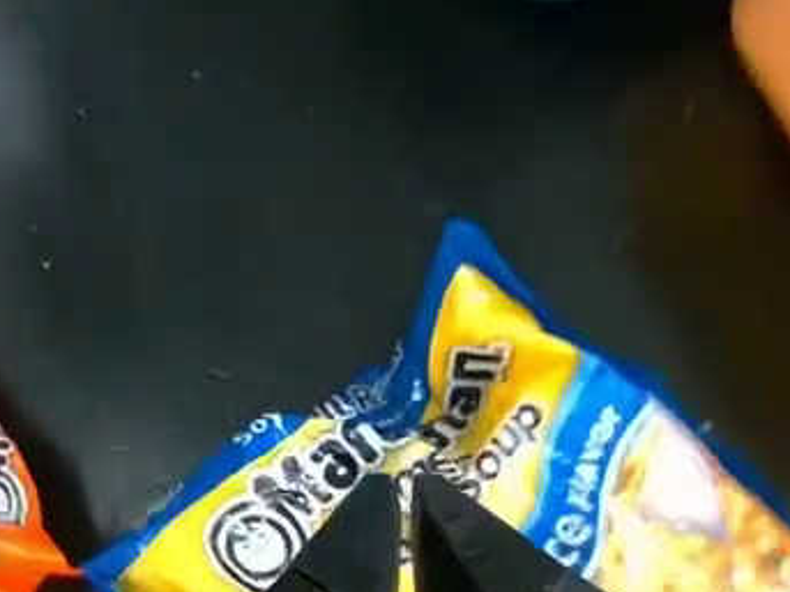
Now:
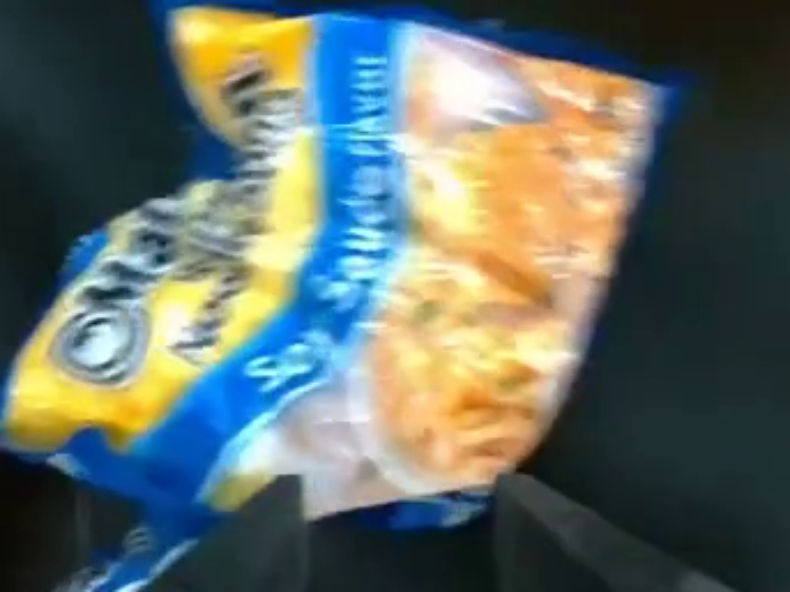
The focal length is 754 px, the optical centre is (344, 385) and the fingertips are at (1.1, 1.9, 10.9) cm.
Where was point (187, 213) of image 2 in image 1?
[389, 457]
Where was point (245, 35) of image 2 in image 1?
[512, 328]
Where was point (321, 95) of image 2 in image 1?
[562, 426]
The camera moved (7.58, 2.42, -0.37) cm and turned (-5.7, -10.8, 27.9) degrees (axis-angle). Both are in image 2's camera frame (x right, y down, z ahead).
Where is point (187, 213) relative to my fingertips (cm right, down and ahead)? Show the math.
In image 1: (389, 457)
Lens distortion: small
With the camera's turn undone = (389, 457) rotated by (5.7, 10.8, -27.9) degrees = (541, 321)
Disparity in x = 541 - 187 = 354 px
Pixels from centre = 541 - 344 = 197 px
Depth = (focal length * move right - pixels from centre * move ahead) / disparity = (754 * 7.58 - 197 * (-0.37)) / 354 = (5715.32 - (-72.89)) / 354 = 5788.21 / 354 = 16.4 cm
Right of the camera = (x - centre x) * depth / focal length = (187 - 344) * 16.4 / 754 = -3.4 cm
Down from the camera = (y - centre y) * depth / focal length = (213 - 385) * 16.4 / 754 = -3.7 cm
From the fingertips = (right, down, depth) - fingertips = (-3.4, -3.7, 16.4) - (1.1, 1.9, 10.9) = (-4.5, -5.6, 5.5) cm
Between the fingers? no
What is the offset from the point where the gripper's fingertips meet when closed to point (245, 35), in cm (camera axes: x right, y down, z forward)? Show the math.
In image 1: (512, 328)
Lens distortion: small
With the camera's turn undone = (512, 328) rotated by (5.7, 10.8, -27.9) degrees = (598, 135)
Disparity in x = 598 - 245 = 353 px
Pixels from centre = 598 - 344 = 254 px
Depth = (focal length * move right - pixels from centre * move ahead) / disparity = (754 * 7.58 - 254 * (-0.37)) / 353 = (5715.32 - (-93.98)) / 353 = 5809.3 / 353 = 16.5 cm
Right of the camera = (x - centre x) * depth / focal length = (245 - 344) * 16.5 / 754 = -2.2 cm
Down from the camera = (y - centre y) * depth / focal length = (35 - 385) * 16.5 / 754 = -7.7 cm
From the fingertips = (right, down, depth) - fingertips = (-2.2, -7.7, 16.5) - (1.1, 1.9, 10.9) = (-3.3, -9.6, 5.6) cm
Between the fingers? no
